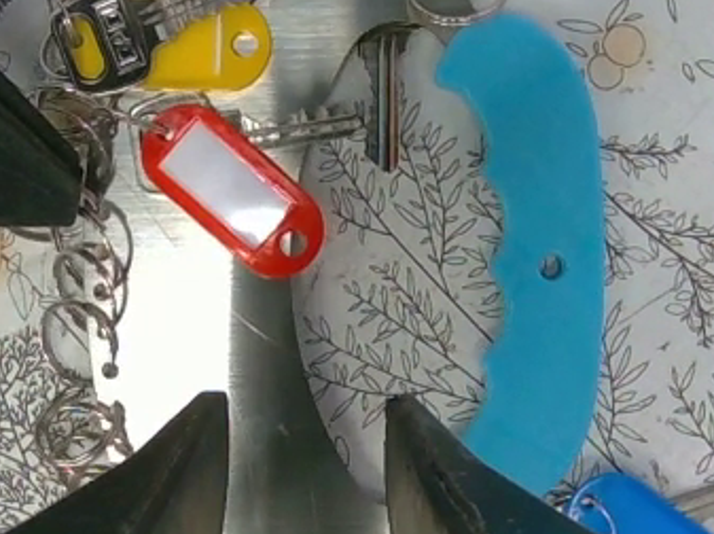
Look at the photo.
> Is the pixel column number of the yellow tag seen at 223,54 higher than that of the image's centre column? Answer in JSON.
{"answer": "no"}
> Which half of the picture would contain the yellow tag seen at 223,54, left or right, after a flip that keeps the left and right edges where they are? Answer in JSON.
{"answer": "left"}
